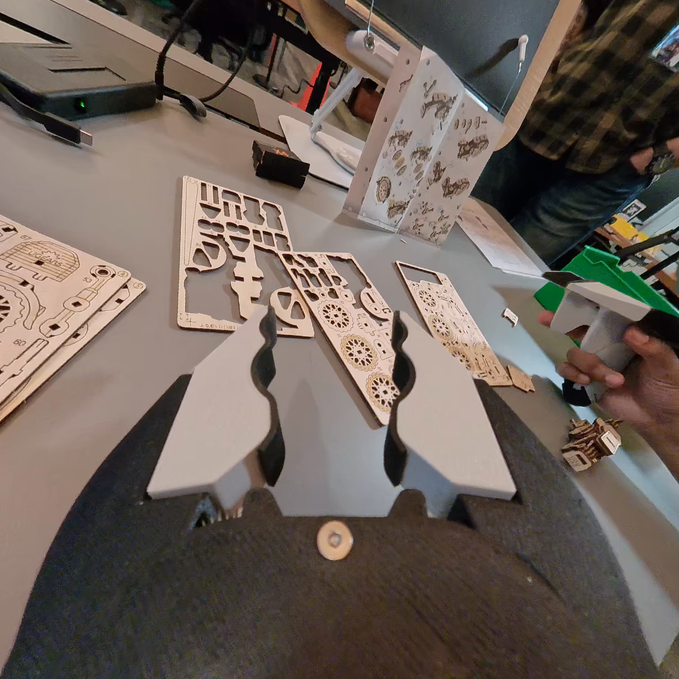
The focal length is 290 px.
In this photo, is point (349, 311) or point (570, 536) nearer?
point (570, 536)

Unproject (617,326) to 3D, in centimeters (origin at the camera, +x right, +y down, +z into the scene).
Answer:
(25.5, -1.2, 27.0)

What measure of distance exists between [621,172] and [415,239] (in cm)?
67.2

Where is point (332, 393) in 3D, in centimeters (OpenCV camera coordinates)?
(-0.5, 3.7, 19.9)

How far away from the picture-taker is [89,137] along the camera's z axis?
0.217m

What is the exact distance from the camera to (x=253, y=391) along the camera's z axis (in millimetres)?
86

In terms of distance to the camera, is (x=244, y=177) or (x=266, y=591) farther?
(x=244, y=177)

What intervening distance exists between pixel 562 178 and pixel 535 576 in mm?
1052

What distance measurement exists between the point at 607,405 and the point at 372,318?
0.914 feet

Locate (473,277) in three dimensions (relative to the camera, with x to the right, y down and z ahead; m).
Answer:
(0.202, -0.093, 0.443)

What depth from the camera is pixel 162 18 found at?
7.845ft

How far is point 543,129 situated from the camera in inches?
29.94

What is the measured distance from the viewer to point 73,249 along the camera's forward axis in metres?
0.166

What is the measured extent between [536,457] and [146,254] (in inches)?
9.03

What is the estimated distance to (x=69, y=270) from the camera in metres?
0.158

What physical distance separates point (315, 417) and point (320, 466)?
29mm

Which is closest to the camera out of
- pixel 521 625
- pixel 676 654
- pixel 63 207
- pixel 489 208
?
pixel 521 625

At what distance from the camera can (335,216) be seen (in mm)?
351

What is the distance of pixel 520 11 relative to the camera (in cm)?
33.1

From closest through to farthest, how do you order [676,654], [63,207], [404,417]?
1. [404,417]
2. [63,207]
3. [676,654]

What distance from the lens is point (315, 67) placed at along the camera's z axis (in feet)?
11.937

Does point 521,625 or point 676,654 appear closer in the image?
point 521,625

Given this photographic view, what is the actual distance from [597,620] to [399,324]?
0.094 m
